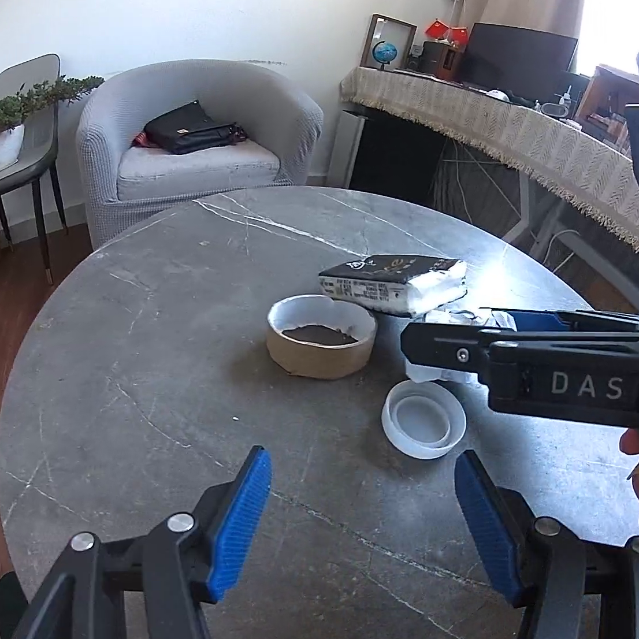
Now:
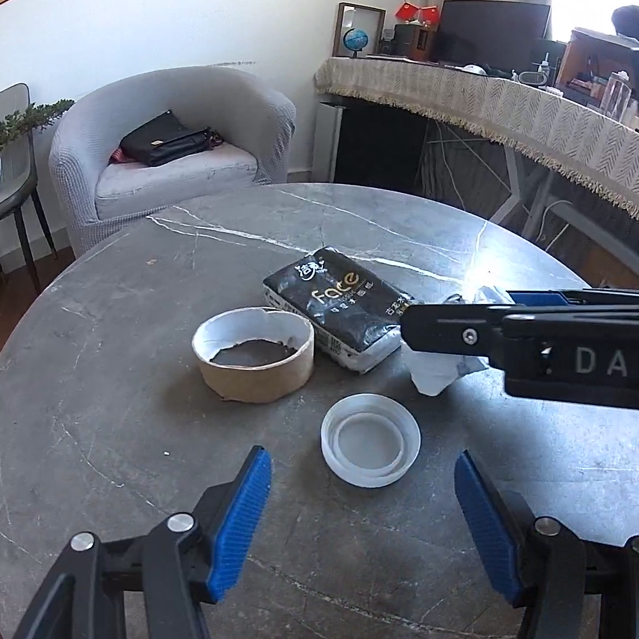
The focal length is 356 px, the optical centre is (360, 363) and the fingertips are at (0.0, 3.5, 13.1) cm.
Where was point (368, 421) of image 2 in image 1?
[420, 403]
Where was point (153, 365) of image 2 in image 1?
[215, 338]
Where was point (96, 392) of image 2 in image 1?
[155, 357]
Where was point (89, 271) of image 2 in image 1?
[137, 244]
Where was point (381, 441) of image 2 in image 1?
[431, 419]
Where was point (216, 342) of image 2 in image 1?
[283, 322]
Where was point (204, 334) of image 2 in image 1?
[275, 313]
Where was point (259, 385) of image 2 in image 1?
[328, 363]
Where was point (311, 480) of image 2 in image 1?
[372, 450]
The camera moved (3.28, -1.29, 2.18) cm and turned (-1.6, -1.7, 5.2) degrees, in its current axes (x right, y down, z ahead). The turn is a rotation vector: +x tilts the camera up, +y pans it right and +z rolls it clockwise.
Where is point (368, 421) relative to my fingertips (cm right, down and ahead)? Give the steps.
In image 1: (420, 403)
Lens distortion: small
With the camera's turn undone = (420, 403) rotated by (1.6, 1.7, -5.2) degrees = (434, 387)
Parallax in x = 434 - 368 = 66 px
Pixels from centre = 434 - 360 = 74 px
Depth = (focal length * move right - pixels from centre * move ahead) / parallax = (356 * 3.28 - 74 * 2.18) / 66 = (1167.68 - 161.32) / 66 = 1006.36 / 66 = 15.2 cm
Right of the camera = (x - centre x) * depth / focal length = (368 - 360) * 15.2 / 356 = 0.3 cm
Down from the camera = (y - centre y) * depth / focal length = (421 - 363) * 15.2 / 356 = 2.5 cm
From the fingertips = (right, down, depth) - fingertips = (0.3, 2.5, 15.2) - (0.0, 3.5, 13.1) = (0.3, -1.0, 2.1) cm
Between the fingers? no
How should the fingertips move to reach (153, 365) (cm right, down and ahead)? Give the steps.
In image 1: (215, 338)
Lens distortion: too large to triangulate
Estimated depth: about 16.0 cm
Right of the camera: about -10.6 cm
Down from the camera: about 0.1 cm
From the fingertips = (right, down, depth) - fingertips = (-10.6, 0.1, 16.0) - (0.0, 3.5, 13.1) = (-10.6, -3.4, 2.9) cm
Between the fingers? no
